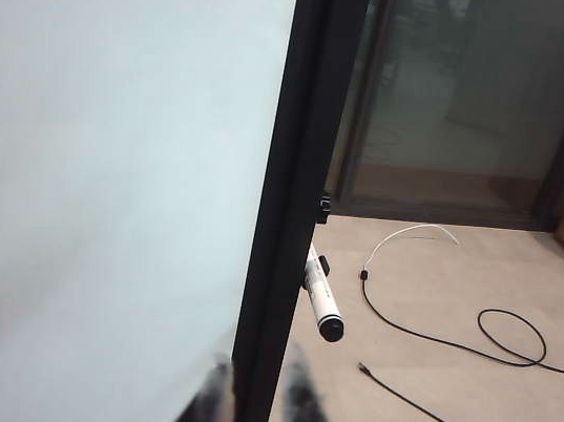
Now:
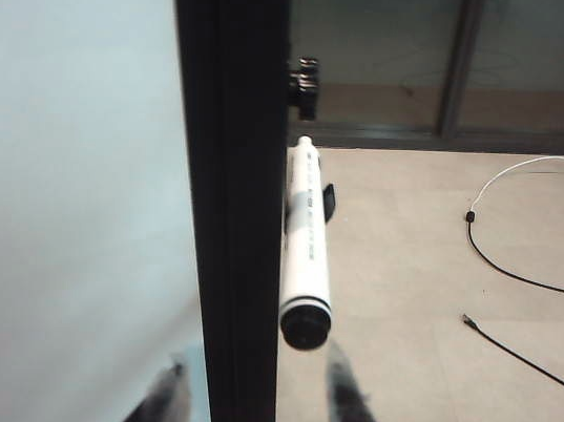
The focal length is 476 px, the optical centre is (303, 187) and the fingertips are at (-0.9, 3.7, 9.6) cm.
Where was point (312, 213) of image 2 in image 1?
[320, 272]
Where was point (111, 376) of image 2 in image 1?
[169, 382]
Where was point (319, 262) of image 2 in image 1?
[332, 299]
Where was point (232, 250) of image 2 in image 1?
[271, 295]
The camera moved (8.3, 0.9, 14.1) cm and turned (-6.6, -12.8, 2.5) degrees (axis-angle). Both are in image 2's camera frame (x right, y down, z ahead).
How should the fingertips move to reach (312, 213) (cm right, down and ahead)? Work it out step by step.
In image 1: (320, 272)
Lens distortion: small
With the camera's turn undone = (320, 272) rotated by (6.6, 12.8, -2.5) degrees = (431, 215)
Shift in x = 431 − 312 = 119 px
Pixels from centre = 431 − 303 = 128 px
Depth = (focal length × move right − pixels from centre × move ahead) ÷ shift = (476 × 8.3 − 128 × 14.1) ÷ 119 = (3950.8 − 1804.8) ÷ 119 = 2146 ÷ 119 = 18.0 cm
Right of the camera = (x − centre x) × depth ÷ focal length = (312 − 303) × 18.0 ÷ 476 = 0.3 cm
Down from the camera = (y − centre y) × depth ÷ focal length = (213 − 187) × 18.0 ÷ 476 = 1.0 cm
From the fingertips = (right, down, depth) − fingertips = (0.3, 1.0, 18.0) − (-0.9, 3.7, 9.6) = (1.2, -2.7, 8.4) cm
Between the fingers? no
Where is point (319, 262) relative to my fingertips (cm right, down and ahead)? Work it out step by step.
In image 1: (332, 299)
Lens distortion: small
With the camera's turn undone = (332, 299) rotated by (6.6, 12.8, -2.5) degrees = (444, 242)
Shift in x = 444 − 319 = 125 px
Pixels from centre = 444 − 303 = 141 px
Depth = (focal length × move right − pixels from centre × move ahead) ÷ shift = (476 × 8.3 − 141 × 14.1) ÷ 125 = (3950.8 − 1988.1) ÷ 125 = 1962.7 ÷ 125 = 15.7 cm
Right of the camera = (x − centre x) × depth ÷ focal length = (319 − 303) × 15.7 ÷ 476 = 0.5 cm
Down from the camera = (y − centre y) × depth ÷ focal length = (262 − 187) × 15.7 ÷ 476 = 2.5 cm
From the fingertips = (right, down, depth) − fingertips = (0.5, 2.5, 15.7) − (-0.9, 3.7, 9.6) = (1.4, -1.2, 6.1) cm
Between the fingers? no
